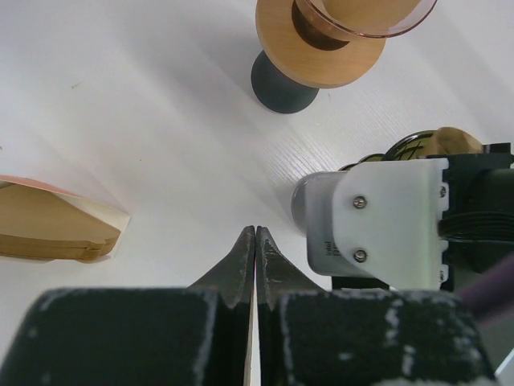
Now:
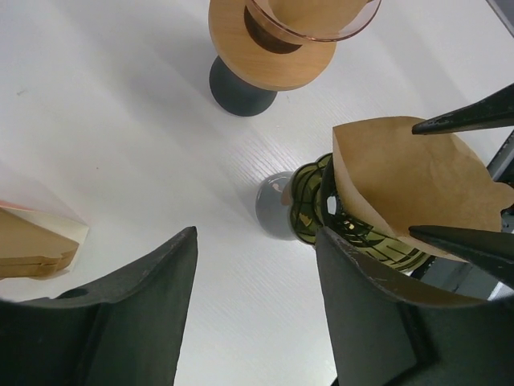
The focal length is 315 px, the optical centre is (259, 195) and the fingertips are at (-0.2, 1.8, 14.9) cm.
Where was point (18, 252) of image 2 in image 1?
[68, 235]
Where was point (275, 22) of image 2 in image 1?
[324, 16]
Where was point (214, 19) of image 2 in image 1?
[261, 15]
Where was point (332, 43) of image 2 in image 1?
[382, 40]
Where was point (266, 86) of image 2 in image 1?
[309, 83]
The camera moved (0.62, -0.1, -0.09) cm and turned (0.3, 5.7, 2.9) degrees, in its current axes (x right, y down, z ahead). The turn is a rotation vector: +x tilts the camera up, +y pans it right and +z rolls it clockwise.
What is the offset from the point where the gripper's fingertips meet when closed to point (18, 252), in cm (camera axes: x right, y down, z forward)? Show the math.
Match in image 1: (68, 235)
Lens distortion: small
Corrected for the turn = (68, 235) rotated by (-0.3, -5.7, -2.9) degrees = (25, 251)
Parallax in x = 25 - 18 = 7 px, too small to triangulate
Depth by eye: about 28.2 cm
Right of the camera: about -21.9 cm
Down from the camera: about 5.1 cm
Offset = (right, down, depth) - fingertips = (-21.9, 5.1, 28.2) - (-0.2, 1.8, 14.9) = (-21.7, 3.3, 13.3) cm
Would the fingertips close on that exact spot? no
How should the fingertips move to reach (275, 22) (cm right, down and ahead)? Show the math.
Match in image 1: (324, 16)
Lens distortion: small
Corrected for the turn = (324, 16) rotated by (-0.3, -5.7, -2.9) degrees = (283, 18)
Parallax in x = 283 - 275 = 8 px, too small to triangulate
Depth by eye: about 20.1 cm
Right of the camera: about 1.0 cm
Down from the camera: about -11.2 cm
Offset = (right, down, depth) - fingertips = (1.0, -11.2, 20.1) - (-0.2, 1.8, 14.9) = (1.2, -13.0, 5.2) cm
Would the fingertips close on that exact spot? no
